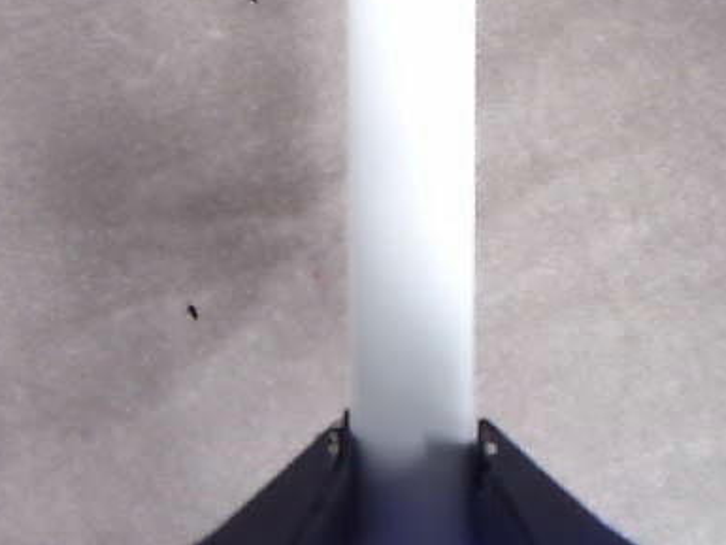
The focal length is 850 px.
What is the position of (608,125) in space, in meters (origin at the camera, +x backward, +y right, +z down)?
(-0.328, 0.095, -0.057)

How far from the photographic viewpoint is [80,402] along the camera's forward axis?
27.5 centimetres

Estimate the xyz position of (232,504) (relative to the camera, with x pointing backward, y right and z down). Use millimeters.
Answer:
(-272, -41, 73)

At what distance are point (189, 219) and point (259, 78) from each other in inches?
2.35

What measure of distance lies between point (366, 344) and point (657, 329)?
0.722 ft

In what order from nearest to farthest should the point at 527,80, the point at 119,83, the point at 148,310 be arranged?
the point at 148,310 → the point at 119,83 → the point at 527,80

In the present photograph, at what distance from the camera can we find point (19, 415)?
0.890 ft

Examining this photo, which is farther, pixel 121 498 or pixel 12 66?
pixel 12 66

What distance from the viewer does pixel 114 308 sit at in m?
0.284

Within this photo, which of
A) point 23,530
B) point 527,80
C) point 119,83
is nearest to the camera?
point 23,530

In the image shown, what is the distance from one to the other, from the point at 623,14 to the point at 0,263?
25.1 cm

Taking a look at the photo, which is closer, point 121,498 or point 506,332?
point 121,498

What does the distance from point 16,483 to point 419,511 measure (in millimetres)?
191

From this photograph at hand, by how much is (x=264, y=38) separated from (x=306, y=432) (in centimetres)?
14.5

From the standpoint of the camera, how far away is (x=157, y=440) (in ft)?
0.901

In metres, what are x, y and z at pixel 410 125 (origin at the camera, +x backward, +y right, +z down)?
(-0.112, 0.006, -0.019)

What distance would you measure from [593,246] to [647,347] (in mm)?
42

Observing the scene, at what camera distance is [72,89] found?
30.4cm

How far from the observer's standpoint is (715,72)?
0.341m

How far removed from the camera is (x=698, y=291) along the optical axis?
31.4 cm

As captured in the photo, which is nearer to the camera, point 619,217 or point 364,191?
point 364,191

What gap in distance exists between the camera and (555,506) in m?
0.099

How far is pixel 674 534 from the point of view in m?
0.287
